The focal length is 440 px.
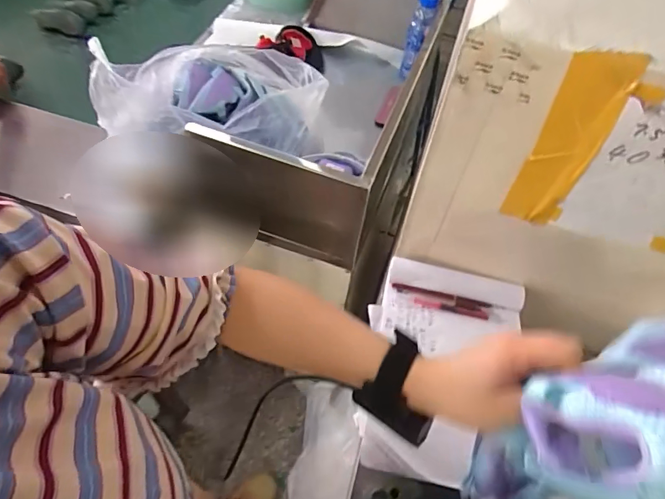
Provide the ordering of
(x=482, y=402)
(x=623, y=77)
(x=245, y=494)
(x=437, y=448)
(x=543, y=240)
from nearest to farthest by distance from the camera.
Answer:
(x=482, y=402), (x=623, y=77), (x=437, y=448), (x=543, y=240), (x=245, y=494)

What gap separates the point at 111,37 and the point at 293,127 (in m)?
0.958

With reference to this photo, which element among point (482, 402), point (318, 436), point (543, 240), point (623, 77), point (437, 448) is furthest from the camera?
point (318, 436)

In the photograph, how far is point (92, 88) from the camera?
2.167 ft

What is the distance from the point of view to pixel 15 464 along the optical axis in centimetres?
19.8

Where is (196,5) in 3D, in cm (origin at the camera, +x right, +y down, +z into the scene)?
(-47.0, -83.9, 151.4)

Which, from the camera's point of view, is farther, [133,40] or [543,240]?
[133,40]

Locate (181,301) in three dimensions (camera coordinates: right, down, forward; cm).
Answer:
(-11.6, 4.0, 33.6)

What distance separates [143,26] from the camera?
1.465m

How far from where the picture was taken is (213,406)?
1387 millimetres

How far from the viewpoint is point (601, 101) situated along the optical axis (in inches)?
15.97

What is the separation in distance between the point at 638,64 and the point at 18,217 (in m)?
0.476

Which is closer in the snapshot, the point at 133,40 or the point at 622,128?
the point at 622,128

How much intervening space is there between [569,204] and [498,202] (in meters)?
0.077

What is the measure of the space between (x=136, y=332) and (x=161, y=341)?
20mm

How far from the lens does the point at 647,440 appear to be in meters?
0.191

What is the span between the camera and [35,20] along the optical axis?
137.4cm

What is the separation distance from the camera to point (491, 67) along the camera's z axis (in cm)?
41.5

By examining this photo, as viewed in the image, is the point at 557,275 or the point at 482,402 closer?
the point at 482,402

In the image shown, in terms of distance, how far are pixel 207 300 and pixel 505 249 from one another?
0.417 meters

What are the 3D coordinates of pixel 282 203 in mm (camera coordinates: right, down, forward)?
(-133, -121, 1166)

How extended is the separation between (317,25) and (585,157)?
3.394 feet

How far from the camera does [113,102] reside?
2.227ft
